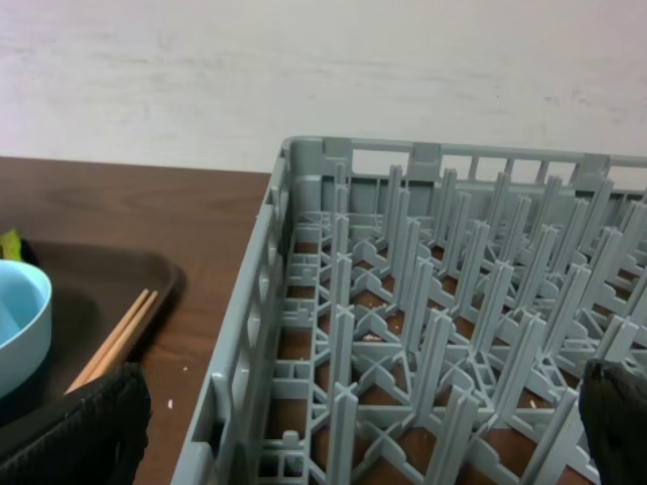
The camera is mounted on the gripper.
I want to know how far point (539, 212) is from the camera. (in centimeters) Leave out the unit. Answer: 45.3
Determine whether point (326, 88) or point (556, 385) is closer to the camera. Answer: point (556, 385)
If I'm looking through this camera, how far away is point (258, 279)? (in centimeters) Leave out the unit. Answer: 25.2
